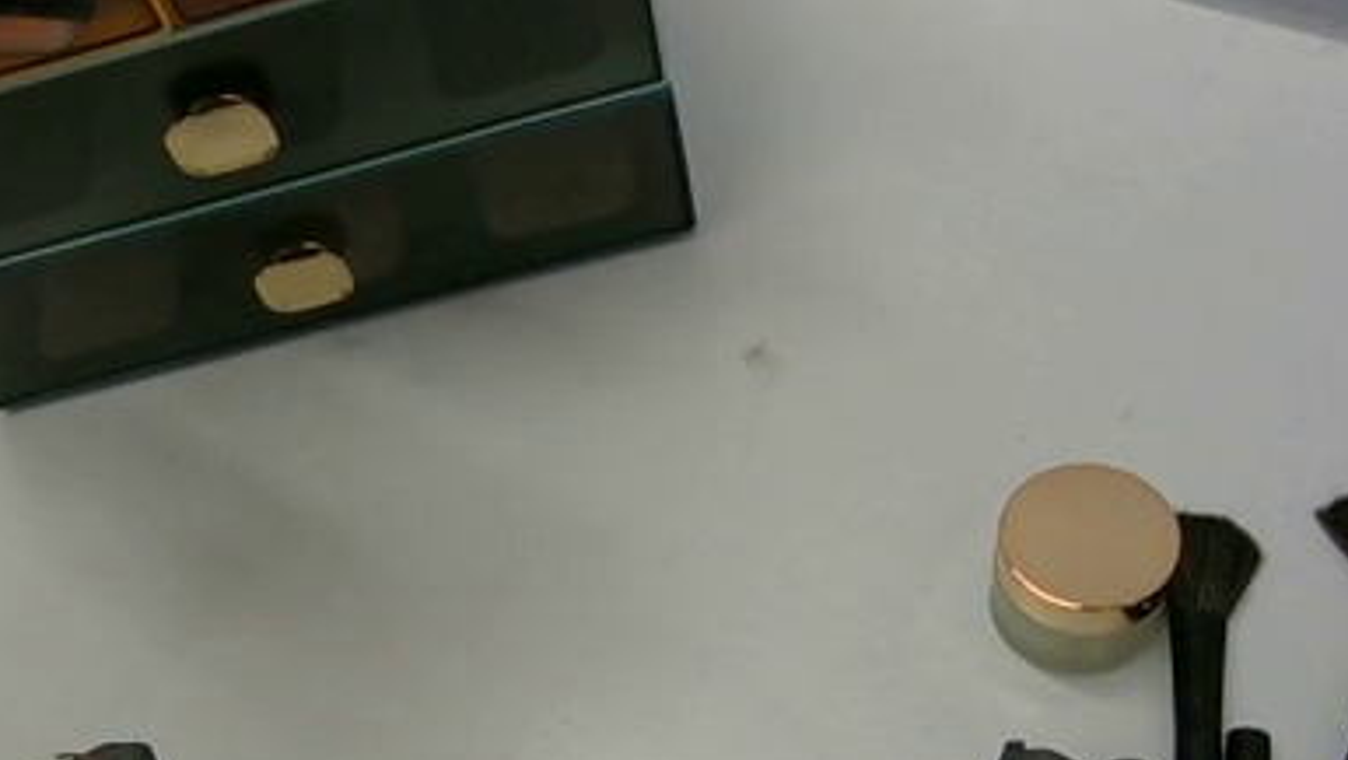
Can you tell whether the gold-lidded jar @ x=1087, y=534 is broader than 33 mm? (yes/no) yes
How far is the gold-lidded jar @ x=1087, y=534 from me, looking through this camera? 17.2 in
